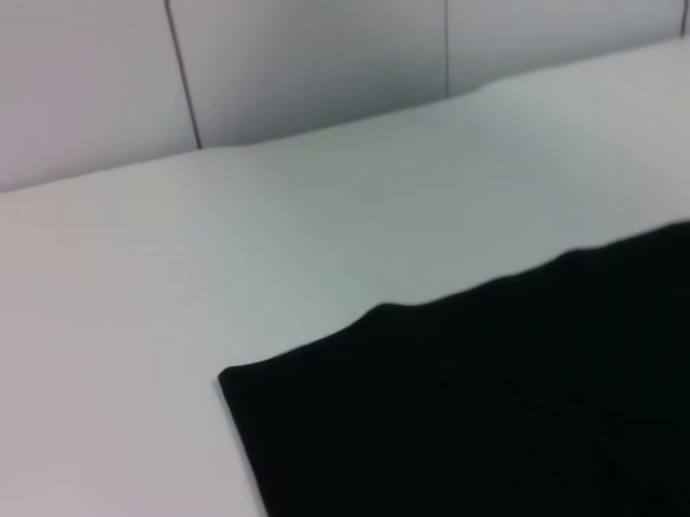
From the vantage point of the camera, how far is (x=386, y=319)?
0.451m

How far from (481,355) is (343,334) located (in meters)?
0.092

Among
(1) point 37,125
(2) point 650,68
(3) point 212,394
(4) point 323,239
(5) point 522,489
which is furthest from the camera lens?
(2) point 650,68

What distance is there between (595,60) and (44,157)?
2.342ft

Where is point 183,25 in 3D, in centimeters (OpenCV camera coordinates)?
(-16.3, -25.1, 70.0)

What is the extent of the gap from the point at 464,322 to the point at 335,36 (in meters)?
0.462

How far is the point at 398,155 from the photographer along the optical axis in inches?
27.60

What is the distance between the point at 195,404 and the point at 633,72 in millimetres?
732

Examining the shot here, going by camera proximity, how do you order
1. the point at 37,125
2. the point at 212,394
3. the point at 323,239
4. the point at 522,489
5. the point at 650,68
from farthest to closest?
the point at 650,68, the point at 37,125, the point at 323,239, the point at 212,394, the point at 522,489

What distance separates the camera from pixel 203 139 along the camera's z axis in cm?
76.6

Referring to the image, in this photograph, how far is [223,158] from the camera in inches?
29.20

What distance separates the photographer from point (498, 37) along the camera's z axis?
86.6 centimetres

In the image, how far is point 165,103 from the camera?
0.730 m

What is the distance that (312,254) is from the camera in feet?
1.773

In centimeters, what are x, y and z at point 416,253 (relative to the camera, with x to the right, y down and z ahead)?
(6.3, -0.7, 52.6)

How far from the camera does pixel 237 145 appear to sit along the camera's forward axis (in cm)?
78.6

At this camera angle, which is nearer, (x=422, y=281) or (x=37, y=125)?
(x=422, y=281)

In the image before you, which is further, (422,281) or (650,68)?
(650,68)

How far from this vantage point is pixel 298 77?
2.552 ft

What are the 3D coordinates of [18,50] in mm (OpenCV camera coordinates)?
(-315, -210, 656)

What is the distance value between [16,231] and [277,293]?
302 millimetres

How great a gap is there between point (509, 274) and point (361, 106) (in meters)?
0.409

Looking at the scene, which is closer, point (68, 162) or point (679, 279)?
point (679, 279)
